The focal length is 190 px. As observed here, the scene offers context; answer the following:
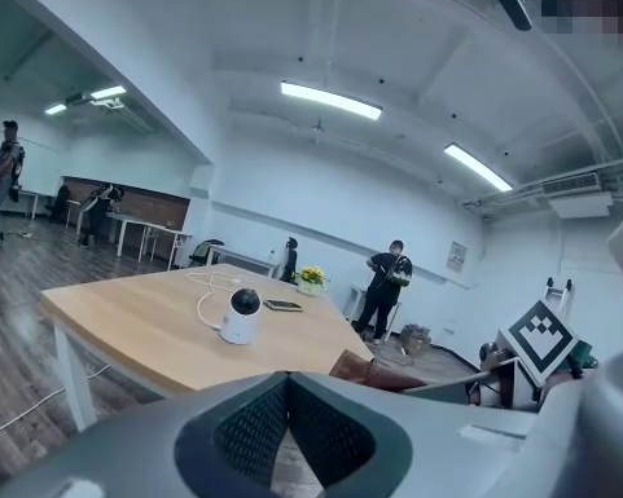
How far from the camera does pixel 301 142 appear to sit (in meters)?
3.486

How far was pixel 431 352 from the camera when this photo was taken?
10.819 feet

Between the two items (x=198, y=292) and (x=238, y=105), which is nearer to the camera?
(x=198, y=292)

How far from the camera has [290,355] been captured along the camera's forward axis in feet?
1.276

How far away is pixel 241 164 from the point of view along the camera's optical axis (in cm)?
340.2

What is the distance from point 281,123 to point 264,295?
11.127ft

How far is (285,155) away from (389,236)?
7.760 feet

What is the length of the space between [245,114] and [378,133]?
229.1cm

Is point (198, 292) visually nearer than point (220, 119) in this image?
Yes

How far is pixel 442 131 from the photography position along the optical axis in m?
2.453

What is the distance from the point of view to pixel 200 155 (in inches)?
114.97

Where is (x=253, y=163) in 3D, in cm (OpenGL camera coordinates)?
(-102.8, 159.5, -341.6)

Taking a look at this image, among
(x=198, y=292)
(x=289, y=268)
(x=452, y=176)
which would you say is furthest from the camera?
(x=452, y=176)

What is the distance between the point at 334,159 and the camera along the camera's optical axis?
3.516 meters

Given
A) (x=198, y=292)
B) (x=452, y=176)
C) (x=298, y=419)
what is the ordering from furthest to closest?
(x=452, y=176) → (x=198, y=292) → (x=298, y=419)

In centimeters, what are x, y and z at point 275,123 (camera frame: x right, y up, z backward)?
(-58.6, 225.9, -322.7)

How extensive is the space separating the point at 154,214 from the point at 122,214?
945 mm

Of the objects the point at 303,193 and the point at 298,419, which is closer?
the point at 298,419

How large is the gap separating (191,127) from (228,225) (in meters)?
1.757

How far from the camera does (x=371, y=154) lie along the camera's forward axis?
343.5 centimetres

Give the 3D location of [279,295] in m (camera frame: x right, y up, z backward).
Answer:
(-0.154, -0.222, -0.906)

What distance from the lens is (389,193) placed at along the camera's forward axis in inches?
140.49

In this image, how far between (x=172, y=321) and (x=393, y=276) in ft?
8.905
